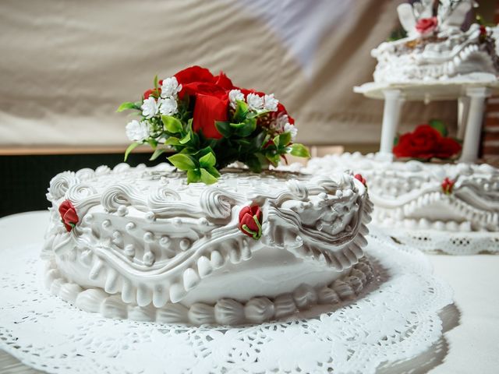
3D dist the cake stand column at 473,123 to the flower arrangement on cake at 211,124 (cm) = 46.8
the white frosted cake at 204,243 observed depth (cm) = 48.4
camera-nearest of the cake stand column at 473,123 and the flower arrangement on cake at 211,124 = flower arrangement on cake
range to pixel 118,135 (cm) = 106.2
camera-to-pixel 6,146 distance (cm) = 92.6
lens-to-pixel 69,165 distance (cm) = 99.0
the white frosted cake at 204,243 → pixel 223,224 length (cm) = 2.2
